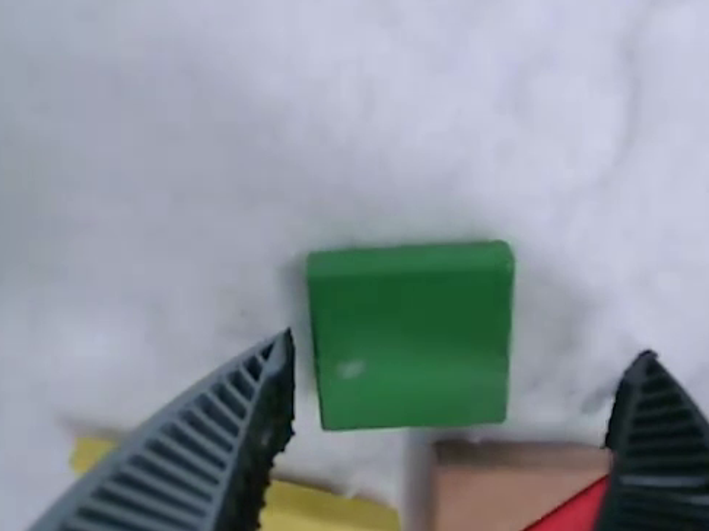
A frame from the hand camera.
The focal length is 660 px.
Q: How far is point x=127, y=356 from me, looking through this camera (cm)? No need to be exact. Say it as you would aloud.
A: Thirteen centimetres
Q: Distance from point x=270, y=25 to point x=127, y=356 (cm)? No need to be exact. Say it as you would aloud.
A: Seven centimetres
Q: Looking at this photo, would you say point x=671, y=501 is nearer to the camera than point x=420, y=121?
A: Yes
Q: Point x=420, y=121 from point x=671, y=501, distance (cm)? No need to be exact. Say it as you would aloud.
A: Seven centimetres
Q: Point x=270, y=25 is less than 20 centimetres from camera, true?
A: Yes
